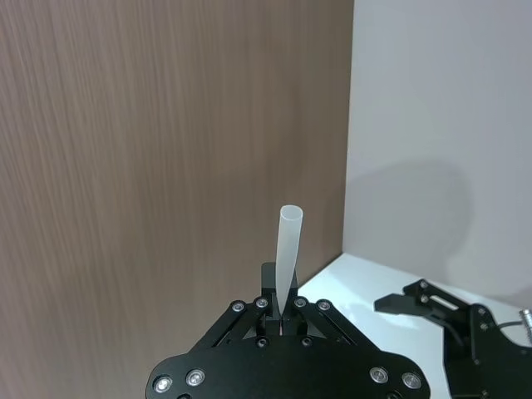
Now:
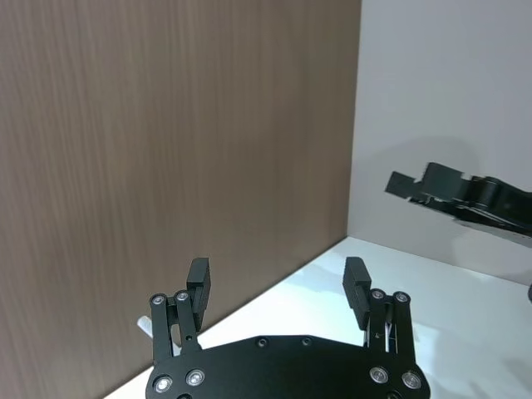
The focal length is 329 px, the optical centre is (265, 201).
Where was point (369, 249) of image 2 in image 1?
[363, 267]
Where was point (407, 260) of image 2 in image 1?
[401, 279]
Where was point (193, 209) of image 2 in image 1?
[185, 251]
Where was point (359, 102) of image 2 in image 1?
[353, 124]
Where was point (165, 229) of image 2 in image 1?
[158, 274]
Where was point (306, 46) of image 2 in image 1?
[297, 79]
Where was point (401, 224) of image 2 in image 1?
[394, 243]
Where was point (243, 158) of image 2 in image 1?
[235, 195]
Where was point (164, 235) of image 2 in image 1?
[157, 280]
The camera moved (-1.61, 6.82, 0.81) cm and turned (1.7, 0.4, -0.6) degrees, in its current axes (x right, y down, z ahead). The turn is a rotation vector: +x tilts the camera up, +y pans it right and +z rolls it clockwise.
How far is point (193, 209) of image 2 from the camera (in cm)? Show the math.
Same point in image 1: (185, 251)
Lens distortion: small
Corrected for the turn = (185, 251) rotated by (-1.7, -0.4, 0.6) degrees = (182, 260)
Disparity in y = 260 − 209 = 51 px
Pixels from centre = 260 − 201 = 59 px
Depth = (focal length × move down − pixels from centre × move ahead) / disparity = (329 × 6.82 − 59 × 0.81) / 51 = (2243.78 − 47.79) / 51 = 2195.99 / 51 = 43.1 cm
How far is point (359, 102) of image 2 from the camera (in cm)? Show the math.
Same point in image 1: (353, 124)
Lens distortion: small
Corrected for the turn = (353, 124) rotated by (-1.7, -0.4, 0.6) degrees = (351, 135)
Disparity in y = 135 − 102 = 33 px
Pixels from centre = 135 − 201 = -66 px
Depth = (focal length × move down − pixels from centre × move ahead) / disparity = (329 × 6.82 − (-66) × 0.81) / 33 = (2243.78 − (-53.46)) / 33 = 2297.24 / 33 = 69.6 cm
